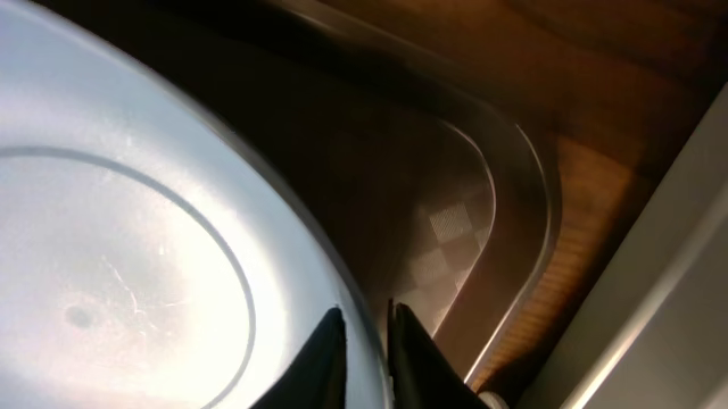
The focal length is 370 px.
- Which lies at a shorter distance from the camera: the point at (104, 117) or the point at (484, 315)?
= point at (104, 117)
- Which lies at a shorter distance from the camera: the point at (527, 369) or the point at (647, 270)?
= point at (647, 270)
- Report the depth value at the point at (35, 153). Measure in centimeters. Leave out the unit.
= 10.6
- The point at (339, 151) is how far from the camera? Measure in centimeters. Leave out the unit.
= 11.3
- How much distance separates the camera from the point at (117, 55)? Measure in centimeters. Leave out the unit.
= 9.8
